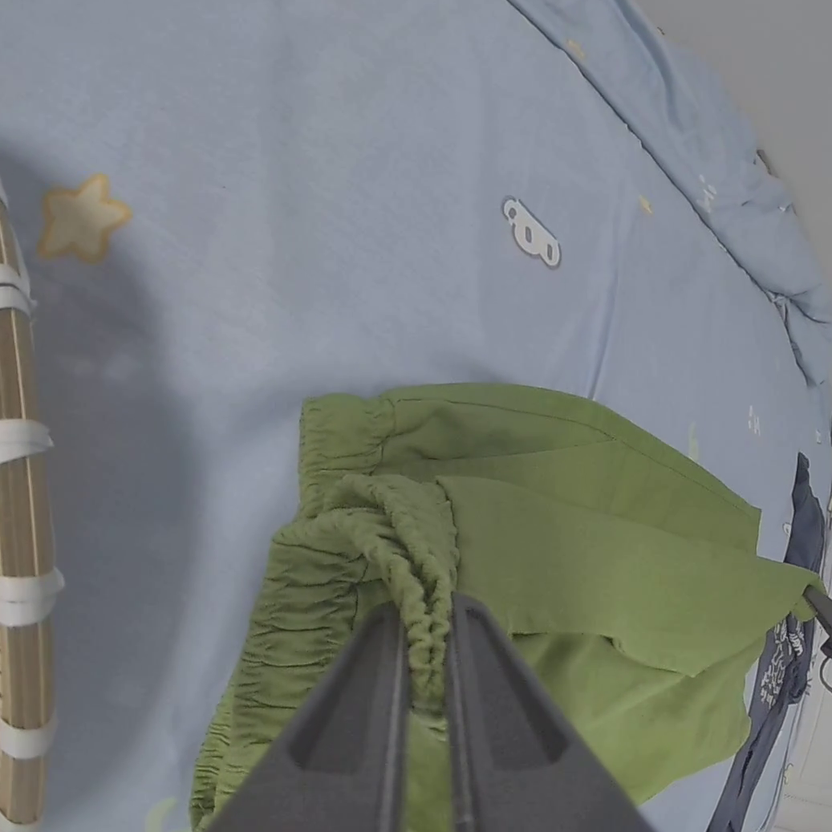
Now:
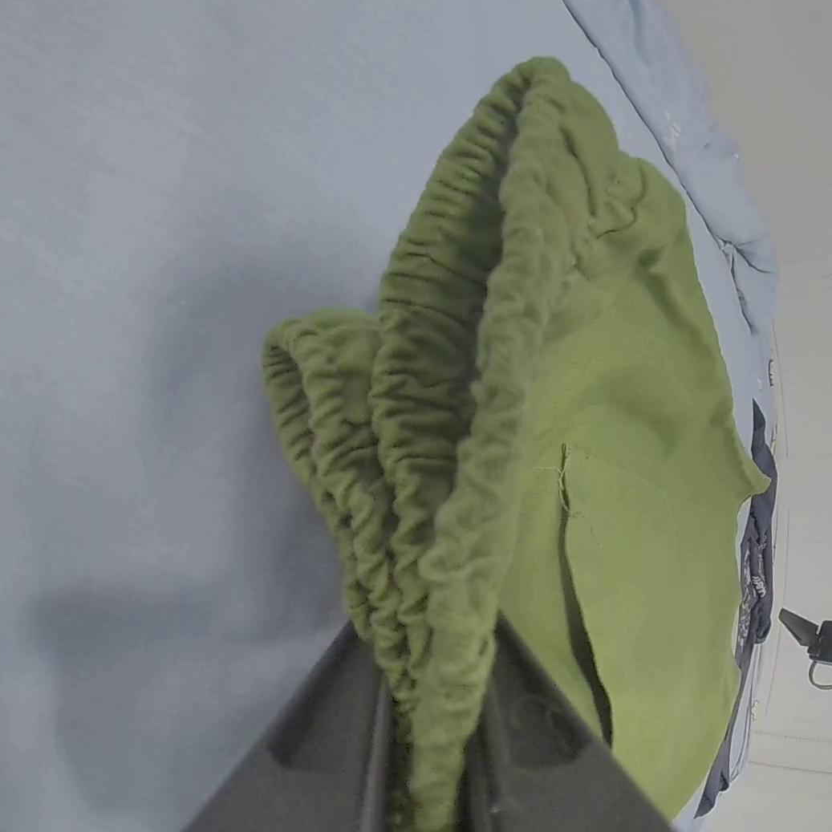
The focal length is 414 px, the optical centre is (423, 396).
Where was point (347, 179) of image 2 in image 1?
[366, 307]
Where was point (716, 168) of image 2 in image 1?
[758, 224]
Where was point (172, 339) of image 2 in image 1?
[258, 411]
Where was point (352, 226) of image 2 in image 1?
[367, 339]
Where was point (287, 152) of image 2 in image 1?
[327, 294]
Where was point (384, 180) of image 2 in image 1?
[393, 304]
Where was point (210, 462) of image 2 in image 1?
[273, 478]
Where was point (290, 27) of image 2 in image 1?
[331, 195]
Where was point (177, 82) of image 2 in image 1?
[258, 252]
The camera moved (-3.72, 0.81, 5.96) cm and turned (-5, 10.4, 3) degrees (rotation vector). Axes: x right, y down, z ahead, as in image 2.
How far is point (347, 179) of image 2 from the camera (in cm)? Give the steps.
In image 1: (366, 307)
Lens distortion: too large to triangulate
Estimated depth ~ 10.4 cm
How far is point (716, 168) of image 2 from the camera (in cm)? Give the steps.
In image 1: (758, 224)
Lens distortion: too large to triangulate
Estimated depth ~ 47.0 cm
